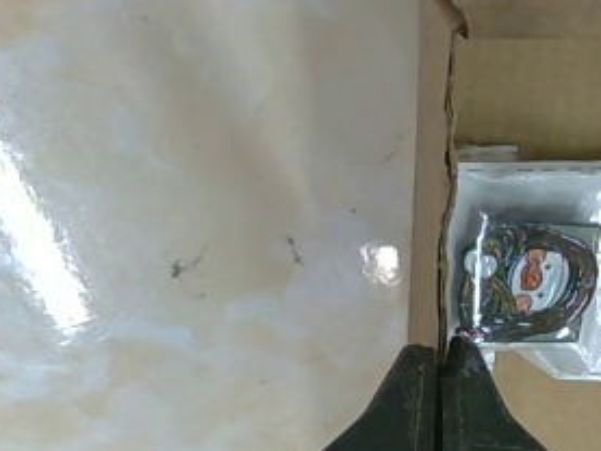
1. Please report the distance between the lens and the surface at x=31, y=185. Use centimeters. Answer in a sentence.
Looking through the camera, the surface at x=31, y=185 is about 17.1 cm away.
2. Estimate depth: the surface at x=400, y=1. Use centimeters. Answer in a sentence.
The distance from the camera to the surface at x=400, y=1 is 15.4 cm.
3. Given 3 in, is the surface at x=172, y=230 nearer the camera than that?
No.
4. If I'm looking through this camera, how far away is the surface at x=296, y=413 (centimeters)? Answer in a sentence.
The surface at x=296, y=413 lies at roughly 19.0 cm from the camera.
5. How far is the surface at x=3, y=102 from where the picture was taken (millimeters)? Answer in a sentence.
Measured from the camera, the surface at x=3, y=102 is 164 mm away.
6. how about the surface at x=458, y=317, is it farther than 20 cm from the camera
No.
